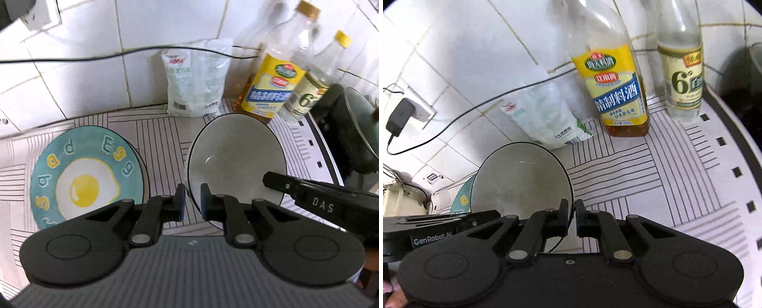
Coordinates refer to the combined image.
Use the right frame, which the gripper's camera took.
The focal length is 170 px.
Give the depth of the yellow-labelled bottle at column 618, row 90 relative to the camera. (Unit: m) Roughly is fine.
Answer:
Around 0.20 metres.
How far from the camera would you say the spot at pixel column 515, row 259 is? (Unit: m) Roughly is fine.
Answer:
The spot at pixel column 515, row 259 sits about 0.05 metres away.
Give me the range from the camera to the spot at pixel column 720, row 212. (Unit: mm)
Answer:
157 millimetres or so.
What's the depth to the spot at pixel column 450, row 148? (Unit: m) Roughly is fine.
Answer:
Somewhere near 0.36 metres.
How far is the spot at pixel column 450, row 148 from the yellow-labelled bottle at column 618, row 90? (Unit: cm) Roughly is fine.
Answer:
Roughly 39 centimetres in a straight line.
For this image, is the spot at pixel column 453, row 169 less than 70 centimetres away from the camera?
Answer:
Yes.
